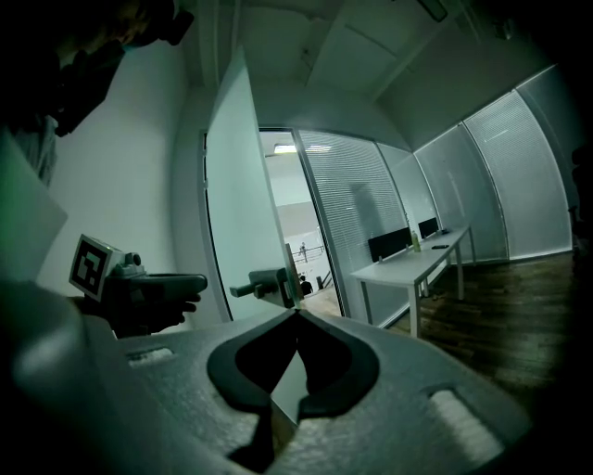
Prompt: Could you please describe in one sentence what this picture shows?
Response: A wide-angle view from a gripper shows a dimly lit office with a partly open white door, a long white table with monitors on it, partitions with blinds and a dark wood floor.

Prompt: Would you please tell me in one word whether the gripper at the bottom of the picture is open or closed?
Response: Closed

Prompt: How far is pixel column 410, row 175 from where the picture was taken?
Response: Somewhere near 1.8 metres.

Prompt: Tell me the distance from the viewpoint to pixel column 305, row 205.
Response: 2.8 metres or so.

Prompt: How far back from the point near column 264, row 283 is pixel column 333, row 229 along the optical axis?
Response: Approximately 0.9 metres.

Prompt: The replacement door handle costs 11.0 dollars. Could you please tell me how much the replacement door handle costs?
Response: 11.0 dollars

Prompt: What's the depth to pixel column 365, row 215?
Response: Maybe 1.3 metres.

